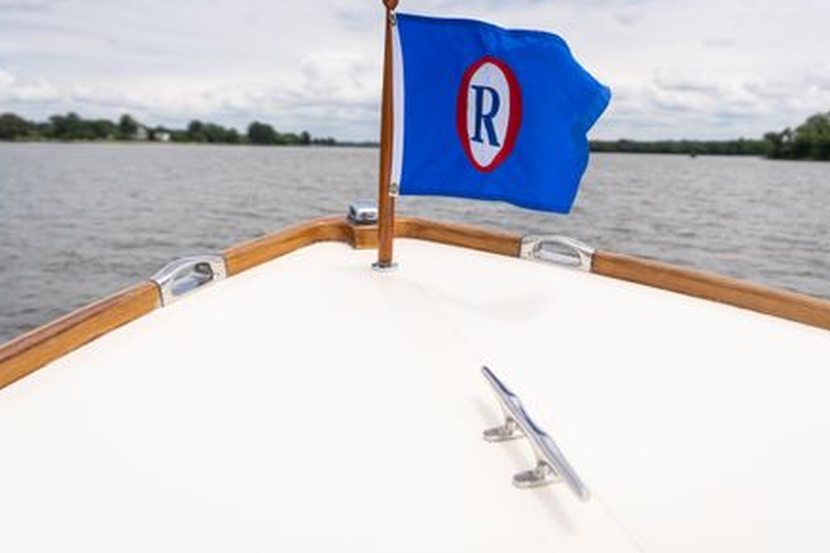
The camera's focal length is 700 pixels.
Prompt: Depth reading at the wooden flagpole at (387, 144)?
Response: 117.6cm

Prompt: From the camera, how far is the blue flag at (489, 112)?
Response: 110.8cm

